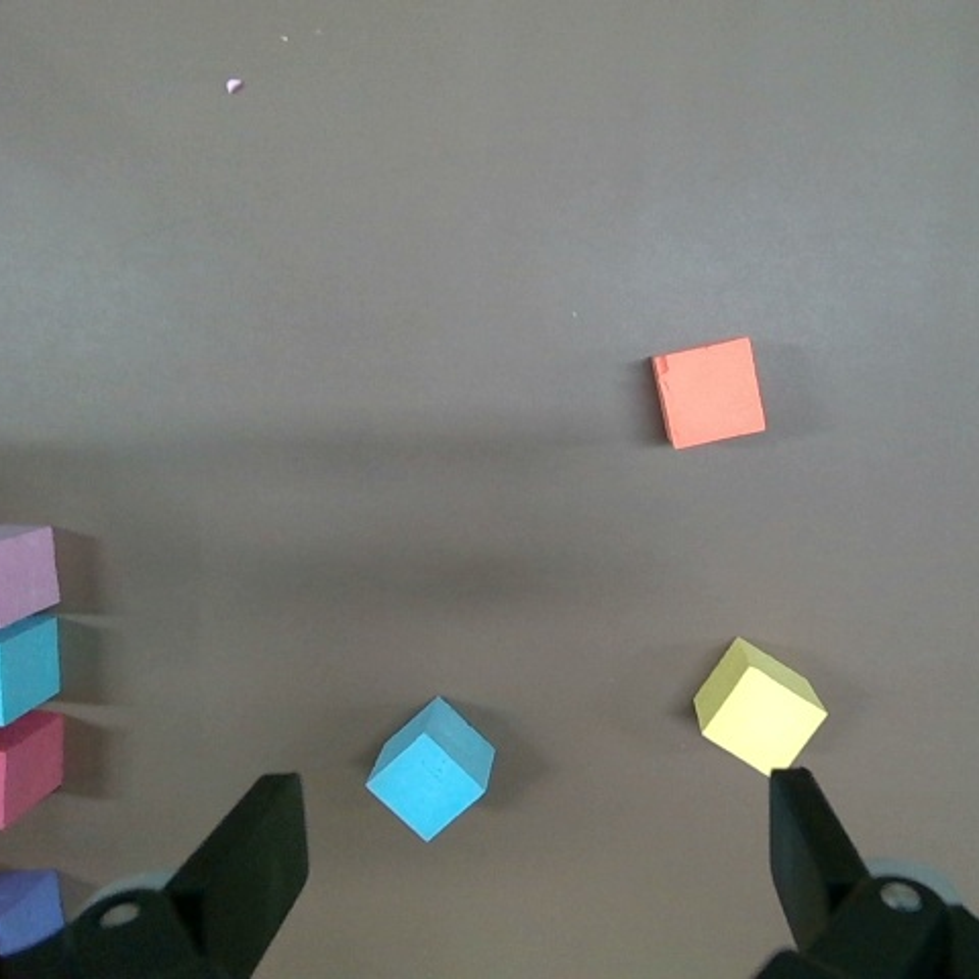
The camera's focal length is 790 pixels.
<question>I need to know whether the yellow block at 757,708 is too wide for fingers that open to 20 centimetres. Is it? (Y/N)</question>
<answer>N</answer>
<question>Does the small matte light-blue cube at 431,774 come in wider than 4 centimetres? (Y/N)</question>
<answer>Y</answer>
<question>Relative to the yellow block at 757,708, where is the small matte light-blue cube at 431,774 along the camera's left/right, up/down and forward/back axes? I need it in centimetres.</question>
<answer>left 22.2 centimetres / down 4.9 centimetres / forward 1.3 centimetres</answer>
